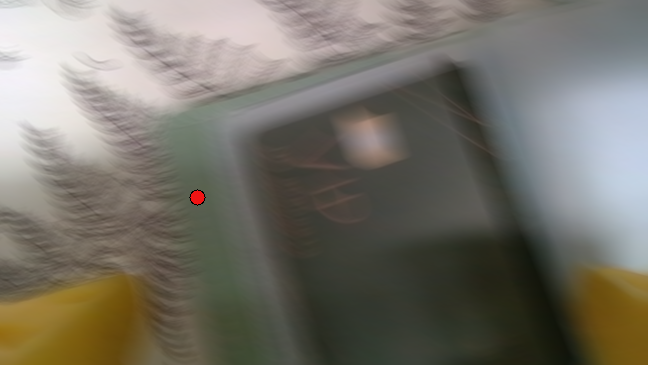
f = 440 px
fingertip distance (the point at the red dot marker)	1.8 inches
